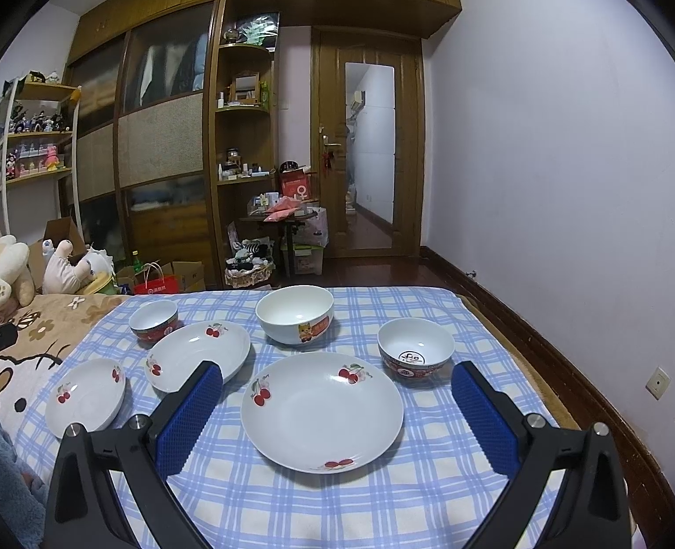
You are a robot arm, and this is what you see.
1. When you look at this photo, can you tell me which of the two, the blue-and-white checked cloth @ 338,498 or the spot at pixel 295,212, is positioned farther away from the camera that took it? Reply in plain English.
When the blue-and-white checked cloth @ 338,498 and the spot at pixel 295,212 are compared by camera distance, the farther is the spot at pixel 295,212.
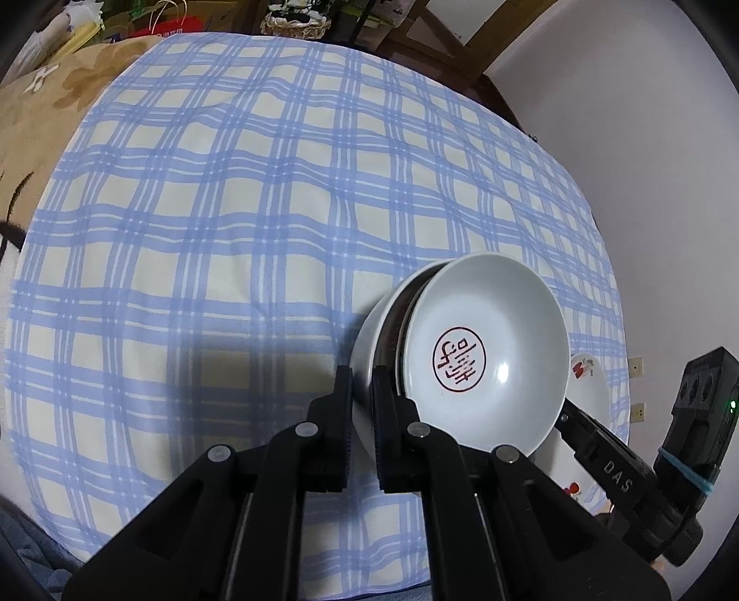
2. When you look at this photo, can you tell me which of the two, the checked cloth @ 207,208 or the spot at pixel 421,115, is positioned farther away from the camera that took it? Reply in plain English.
When the checked cloth @ 207,208 and the spot at pixel 421,115 are compared by camera distance, the farther is the spot at pixel 421,115.
